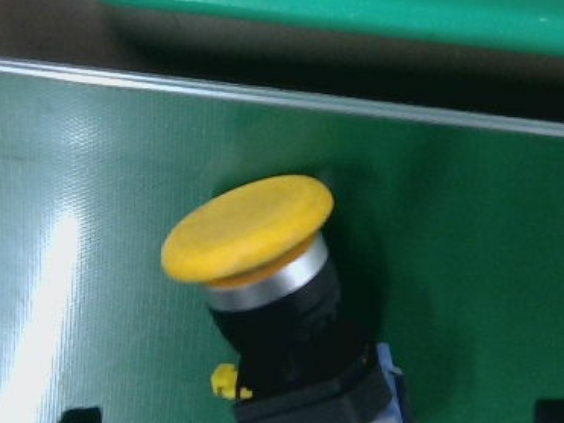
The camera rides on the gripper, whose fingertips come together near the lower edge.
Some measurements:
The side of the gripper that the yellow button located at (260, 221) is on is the left.
